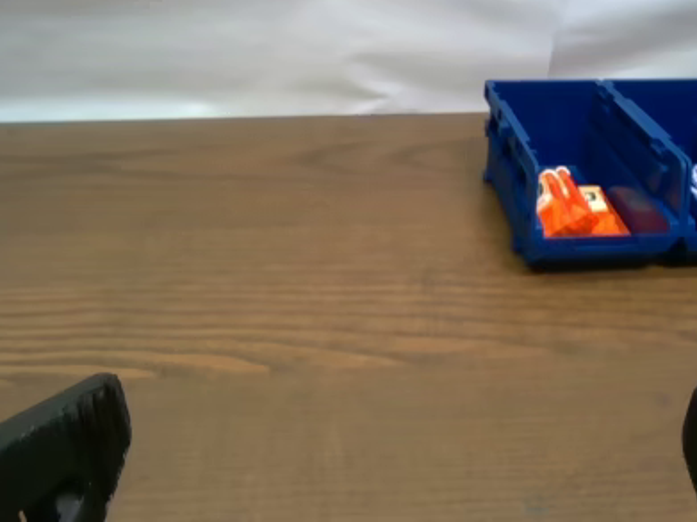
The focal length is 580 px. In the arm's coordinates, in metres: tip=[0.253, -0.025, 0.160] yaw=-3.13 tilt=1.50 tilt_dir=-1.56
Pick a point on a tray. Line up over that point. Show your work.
Tray: pixel (674, 148)
Spot straight below the gripper: below the picture
Offset right in the picture ≈ 0.162 m
Offset up in the picture ≈ 0.277 m
Picture right, in the arm's axes = (cos(yaw), sin(yaw)) = (cos(-3.13), sin(-3.13)) = (-1.000, -0.012)
Picture up, in the arm's axes = (-sin(yaw), cos(yaw)) = (0.012, -1.000)
Move = offset right × picture right + offset up × picture up = 0.162 × (-1.000, -0.012) + 0.277 × (0.012, -1.000) = (-0.159, -0.279) m
Target = tip + move = (0.253, -0.025) + (-0.159, -0.279) = (0.094, -0.304) m
Length of the move = √((-0.159)² + (-0.279)²) = 0.321 m
Lined up before moving (within 0.02 m)? 0.321 ≥ 0.02, so no
